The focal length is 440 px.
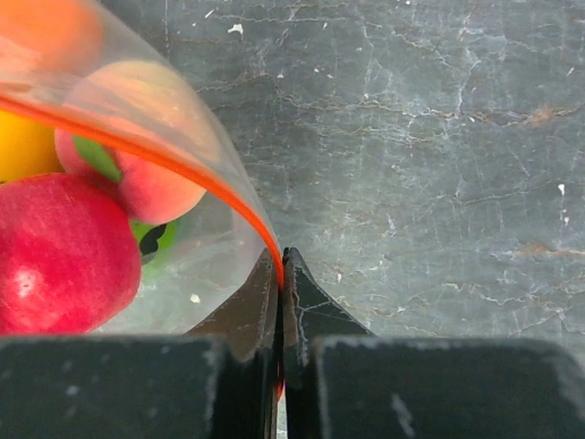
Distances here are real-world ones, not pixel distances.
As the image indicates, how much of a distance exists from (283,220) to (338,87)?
105mm

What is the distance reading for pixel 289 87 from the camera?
31.8 cm

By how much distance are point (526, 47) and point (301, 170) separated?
0.186m

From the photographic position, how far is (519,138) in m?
0.324

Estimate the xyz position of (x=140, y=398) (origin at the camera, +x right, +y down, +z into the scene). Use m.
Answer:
(-0.011, 0.013, 0.032)

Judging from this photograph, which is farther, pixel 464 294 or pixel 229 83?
pixel 464 294

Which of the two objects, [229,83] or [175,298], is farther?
[175,298]

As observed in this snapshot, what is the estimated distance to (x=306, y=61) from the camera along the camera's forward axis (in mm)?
316

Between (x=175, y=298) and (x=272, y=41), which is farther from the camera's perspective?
(x=175, y=298)

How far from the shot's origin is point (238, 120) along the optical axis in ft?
1.054

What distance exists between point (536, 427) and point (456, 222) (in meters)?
0.319

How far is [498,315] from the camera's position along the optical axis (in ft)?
1.120

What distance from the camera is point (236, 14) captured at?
31.1 centimetres

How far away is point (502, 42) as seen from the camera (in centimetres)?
31.5

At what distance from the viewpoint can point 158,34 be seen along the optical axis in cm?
31.3

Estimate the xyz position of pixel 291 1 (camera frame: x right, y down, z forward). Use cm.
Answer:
(0.0, -15.6, 31.0)

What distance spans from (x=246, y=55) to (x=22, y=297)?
0.764ft

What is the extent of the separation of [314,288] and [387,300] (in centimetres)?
24.5

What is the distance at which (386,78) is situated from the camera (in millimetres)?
318

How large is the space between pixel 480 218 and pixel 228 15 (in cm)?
23.7

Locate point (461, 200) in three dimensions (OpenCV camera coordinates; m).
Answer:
(0.126, -0.014, 0.330)
